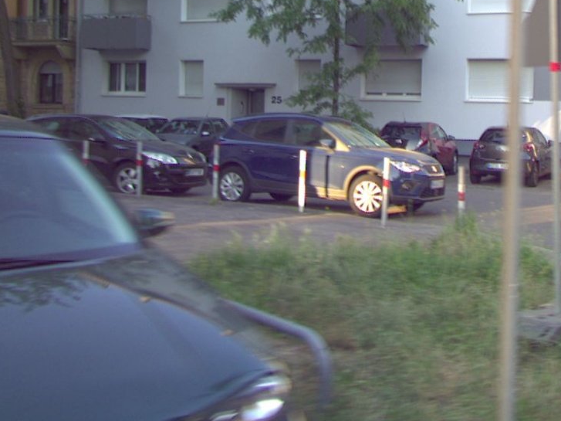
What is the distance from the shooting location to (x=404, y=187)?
11329 millimetres

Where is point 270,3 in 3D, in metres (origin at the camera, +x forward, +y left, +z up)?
(23.27, 0.28, 6.13)

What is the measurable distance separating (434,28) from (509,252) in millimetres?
18800

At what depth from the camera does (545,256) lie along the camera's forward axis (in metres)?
7.22

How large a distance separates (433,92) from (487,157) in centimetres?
674

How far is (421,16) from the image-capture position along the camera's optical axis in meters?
19.9

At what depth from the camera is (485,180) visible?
1971cm

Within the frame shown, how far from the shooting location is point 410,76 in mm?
25659

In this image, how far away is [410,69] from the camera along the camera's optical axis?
2561 cm

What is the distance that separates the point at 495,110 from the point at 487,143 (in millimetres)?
5771

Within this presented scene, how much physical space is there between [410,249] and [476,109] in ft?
60.3

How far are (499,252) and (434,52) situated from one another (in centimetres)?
1855

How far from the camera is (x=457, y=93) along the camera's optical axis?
80.8 ft

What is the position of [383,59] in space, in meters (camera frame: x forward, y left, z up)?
(21.06, -2.92, 4.05)

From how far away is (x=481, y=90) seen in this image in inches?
966

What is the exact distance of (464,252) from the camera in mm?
7115

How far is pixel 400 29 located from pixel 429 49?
3044 mm

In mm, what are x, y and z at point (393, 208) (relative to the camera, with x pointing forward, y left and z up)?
(12743, -1913, 34)
